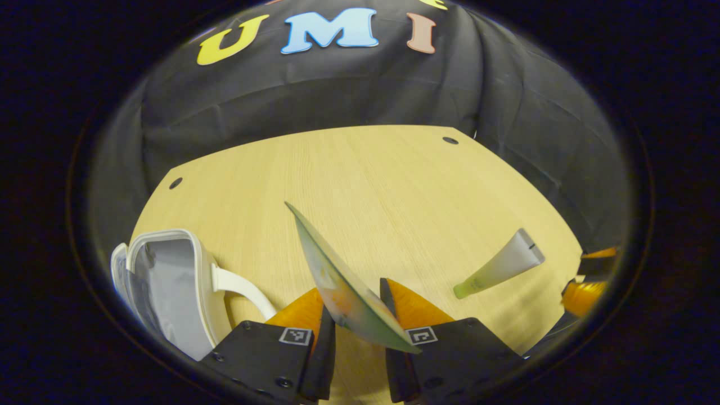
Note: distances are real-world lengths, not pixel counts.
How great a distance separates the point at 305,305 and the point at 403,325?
6.4 centimetres

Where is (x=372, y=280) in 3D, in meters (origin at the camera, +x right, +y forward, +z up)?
(0.016, 0.199, -0.102)

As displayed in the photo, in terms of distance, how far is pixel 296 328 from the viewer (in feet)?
0.21

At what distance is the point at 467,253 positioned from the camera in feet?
0.73

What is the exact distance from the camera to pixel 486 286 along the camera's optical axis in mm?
127

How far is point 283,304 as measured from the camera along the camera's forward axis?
169 millimetres

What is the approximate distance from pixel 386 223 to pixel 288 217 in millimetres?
151

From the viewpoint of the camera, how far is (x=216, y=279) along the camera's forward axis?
14.5cm

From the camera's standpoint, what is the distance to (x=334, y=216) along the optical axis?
26.9 cm

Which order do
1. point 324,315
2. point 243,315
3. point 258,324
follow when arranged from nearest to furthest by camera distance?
point 258,324
point 324,315
point 243,315

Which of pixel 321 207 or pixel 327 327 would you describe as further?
pixel 321 207

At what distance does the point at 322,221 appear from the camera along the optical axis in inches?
10.22

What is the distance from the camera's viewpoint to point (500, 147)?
46.1 cm

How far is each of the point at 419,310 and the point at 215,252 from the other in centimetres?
28.7

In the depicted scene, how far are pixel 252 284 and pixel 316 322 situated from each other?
5.20 inches

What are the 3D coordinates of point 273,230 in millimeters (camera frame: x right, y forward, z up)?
(-129, 248, -42)

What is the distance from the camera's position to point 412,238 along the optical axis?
0.24 metres

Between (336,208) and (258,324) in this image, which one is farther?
(336,208)

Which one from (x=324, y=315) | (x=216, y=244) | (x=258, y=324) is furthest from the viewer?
(x=216, y=244)

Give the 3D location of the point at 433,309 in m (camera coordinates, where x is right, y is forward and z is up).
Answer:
(0.045, 0.085, -0.071)

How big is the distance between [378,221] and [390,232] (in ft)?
0.09

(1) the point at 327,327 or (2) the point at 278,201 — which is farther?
(2) the point at 278,201
